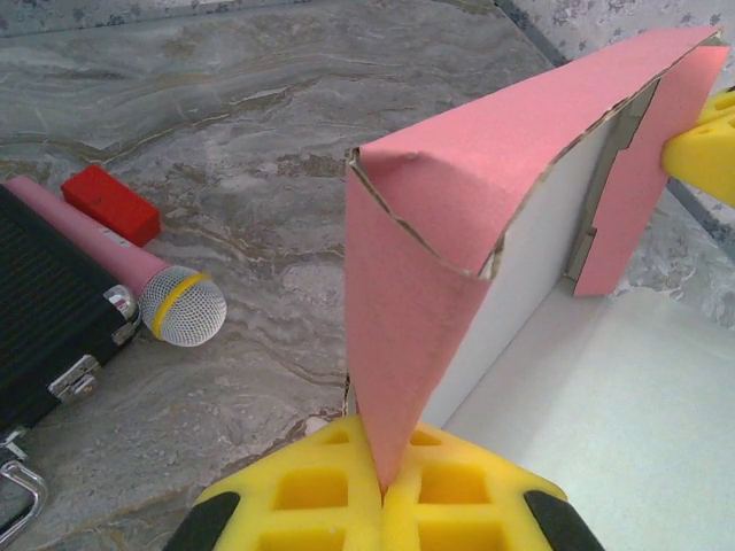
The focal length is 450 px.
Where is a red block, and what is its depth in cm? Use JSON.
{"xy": [93, 192], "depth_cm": 31.7}
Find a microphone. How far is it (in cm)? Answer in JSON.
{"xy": [182, 304], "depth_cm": 28.4}
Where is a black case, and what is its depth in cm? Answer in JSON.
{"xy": [67, 316], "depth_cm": 24.3}
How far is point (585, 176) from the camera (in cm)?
20.3
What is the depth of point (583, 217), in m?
0.234
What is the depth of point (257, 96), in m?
0.448
